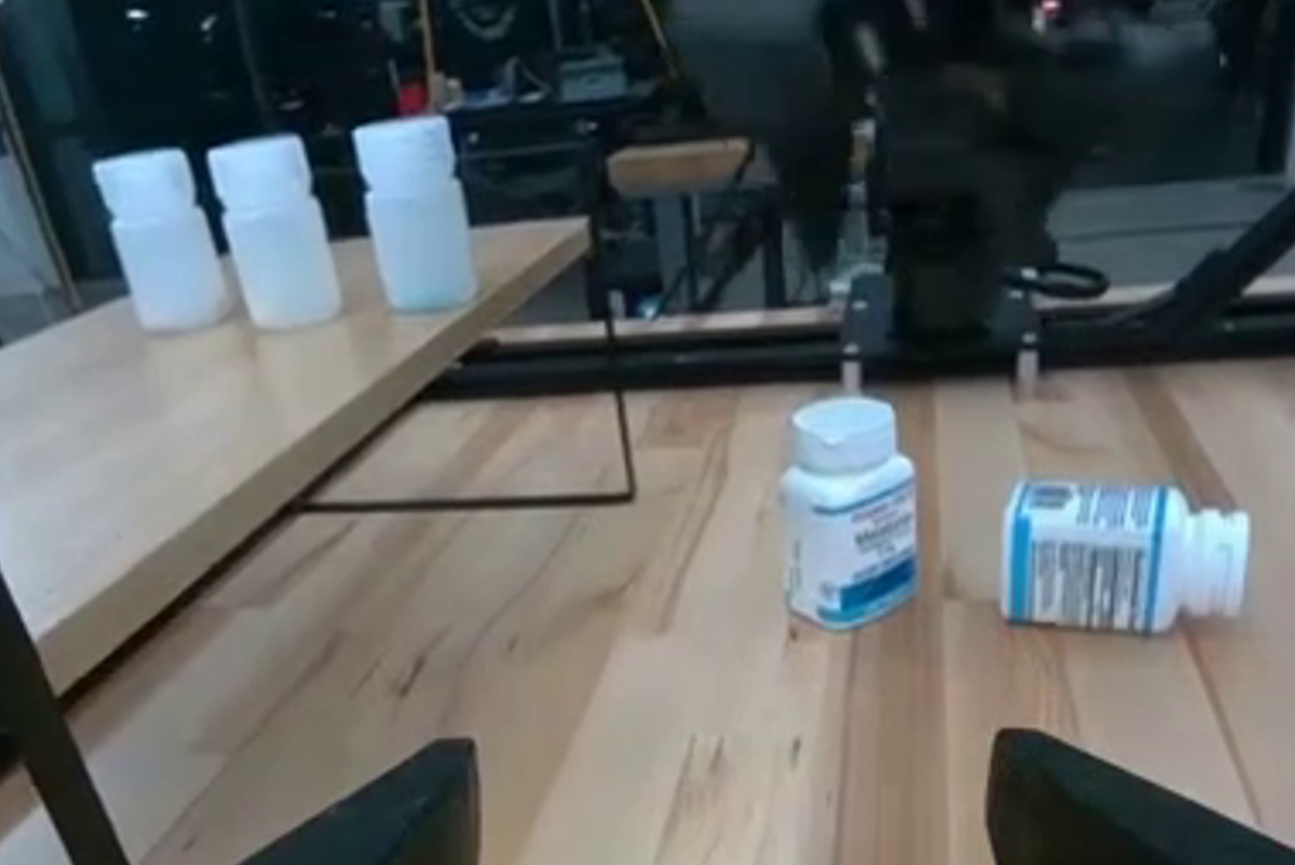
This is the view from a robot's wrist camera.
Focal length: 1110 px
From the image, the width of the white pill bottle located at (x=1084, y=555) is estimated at 54 mm.
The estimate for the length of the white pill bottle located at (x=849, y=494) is 91 mm.
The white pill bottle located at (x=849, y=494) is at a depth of 426 mm.
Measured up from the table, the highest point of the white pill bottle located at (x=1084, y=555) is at 48 mm.
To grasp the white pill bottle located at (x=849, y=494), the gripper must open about 51 mm.
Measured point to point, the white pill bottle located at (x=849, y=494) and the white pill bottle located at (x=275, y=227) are 228 mm apart.
